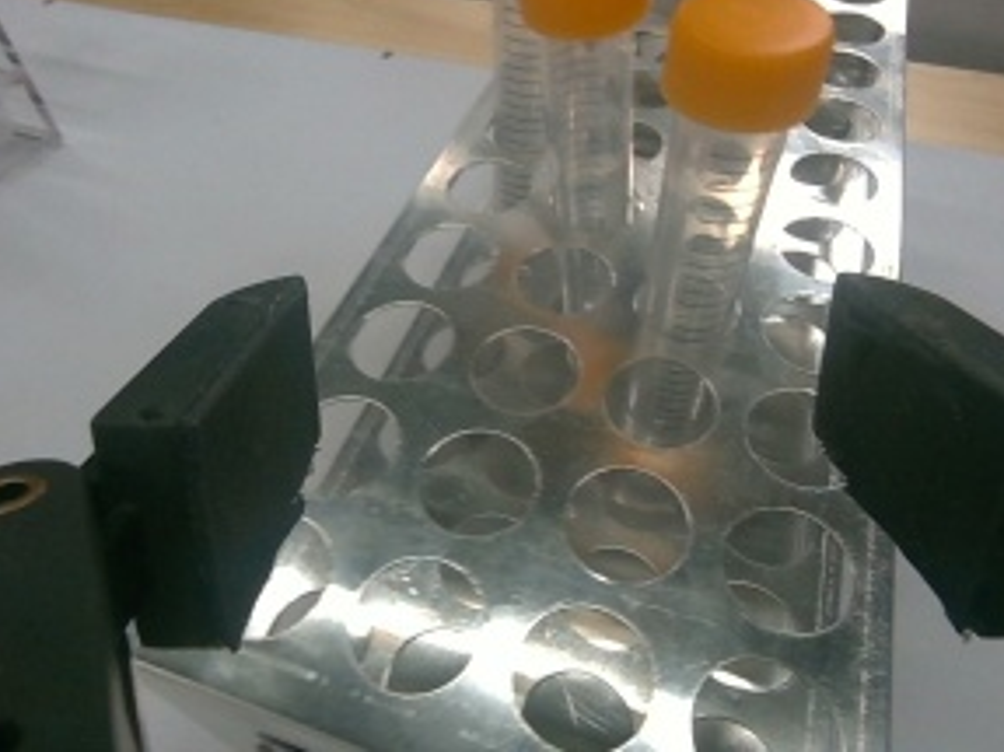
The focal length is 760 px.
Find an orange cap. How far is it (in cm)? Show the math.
Location: (746, 29)
Endpoints: (669, 41), (823, 71)
Size in pixels = sqrt((823 - 669)^2 + (71 - 41)^2) = 157 px
Physical size ≈ 2.0 cm
Depth = focal length * physical size / size in pixels = 760 * 2.0 / 157 = 9.7 cm
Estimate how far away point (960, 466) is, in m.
0.077
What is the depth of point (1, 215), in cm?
28.3
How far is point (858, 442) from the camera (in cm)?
9.4
